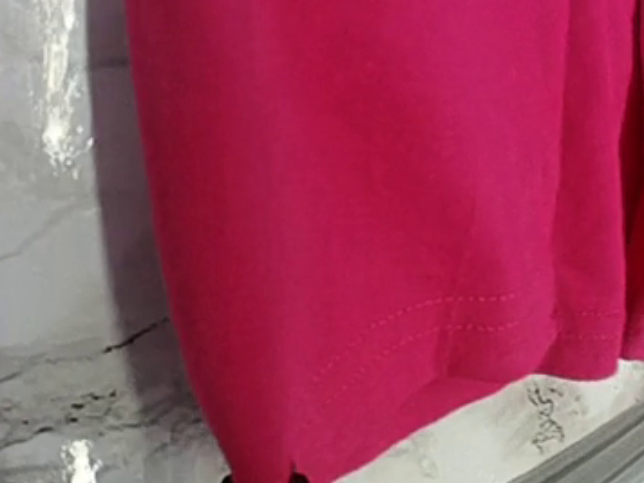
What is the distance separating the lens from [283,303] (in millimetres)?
103

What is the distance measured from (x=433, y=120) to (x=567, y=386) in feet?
0.382

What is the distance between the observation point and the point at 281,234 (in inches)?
3.94

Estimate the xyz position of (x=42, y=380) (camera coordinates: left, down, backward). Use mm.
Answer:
(45, 24, -91)

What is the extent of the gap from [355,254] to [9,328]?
0.203 ft

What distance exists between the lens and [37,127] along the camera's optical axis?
0.079m

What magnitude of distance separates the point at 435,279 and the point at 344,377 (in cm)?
2.8

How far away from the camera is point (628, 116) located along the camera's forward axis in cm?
16.2

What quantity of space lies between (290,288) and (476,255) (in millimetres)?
47

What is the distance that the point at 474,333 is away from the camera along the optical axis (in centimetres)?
13.9

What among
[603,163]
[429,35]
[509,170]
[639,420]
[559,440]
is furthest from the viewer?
[639,420]

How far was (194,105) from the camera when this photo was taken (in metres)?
0.085

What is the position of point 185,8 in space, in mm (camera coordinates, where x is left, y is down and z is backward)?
(19, -33, -80)

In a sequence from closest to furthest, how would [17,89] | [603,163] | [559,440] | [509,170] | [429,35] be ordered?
[17,89] < [429,35] < [509,170] < [603,163] < [559,440]

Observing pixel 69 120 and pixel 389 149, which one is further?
pixel 389 149

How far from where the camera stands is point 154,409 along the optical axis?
4.09 inches

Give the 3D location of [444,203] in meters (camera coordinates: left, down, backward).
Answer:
(-0.025, -0.007, -0.121)

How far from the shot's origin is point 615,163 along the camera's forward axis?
0.516ft

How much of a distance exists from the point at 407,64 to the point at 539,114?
0.154ft

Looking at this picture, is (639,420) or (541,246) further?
(639,420)

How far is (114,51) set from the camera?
82 mm

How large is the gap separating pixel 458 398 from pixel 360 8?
97 mm
